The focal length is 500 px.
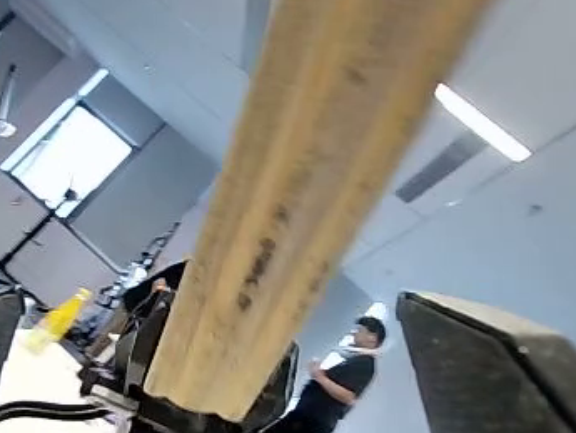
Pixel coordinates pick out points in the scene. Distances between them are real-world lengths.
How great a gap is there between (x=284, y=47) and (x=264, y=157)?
0.023m

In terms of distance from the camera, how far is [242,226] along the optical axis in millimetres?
127

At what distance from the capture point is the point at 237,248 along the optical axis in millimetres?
130

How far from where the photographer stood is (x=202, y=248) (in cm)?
13.7

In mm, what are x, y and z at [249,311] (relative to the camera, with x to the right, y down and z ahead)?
(-11, 26, 137)

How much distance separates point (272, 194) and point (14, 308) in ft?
0.203

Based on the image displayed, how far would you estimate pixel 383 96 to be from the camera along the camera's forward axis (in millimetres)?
109

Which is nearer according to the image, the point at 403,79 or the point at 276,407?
the point at 403,79

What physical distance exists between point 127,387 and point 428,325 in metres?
0.161

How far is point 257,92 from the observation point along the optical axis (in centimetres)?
11.7

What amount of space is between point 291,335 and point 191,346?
3.2cm

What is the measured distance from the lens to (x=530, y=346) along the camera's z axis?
66mm

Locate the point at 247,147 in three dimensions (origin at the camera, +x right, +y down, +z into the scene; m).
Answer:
(-0.010, -0.016, 0.121)

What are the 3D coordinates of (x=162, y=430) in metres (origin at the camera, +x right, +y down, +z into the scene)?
(-0.055, 0.095, 0.210)

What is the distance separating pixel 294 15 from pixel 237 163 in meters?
0.034

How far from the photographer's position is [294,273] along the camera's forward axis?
5.11 inches

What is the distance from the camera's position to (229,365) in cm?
14.9

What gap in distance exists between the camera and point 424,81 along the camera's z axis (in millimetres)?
107
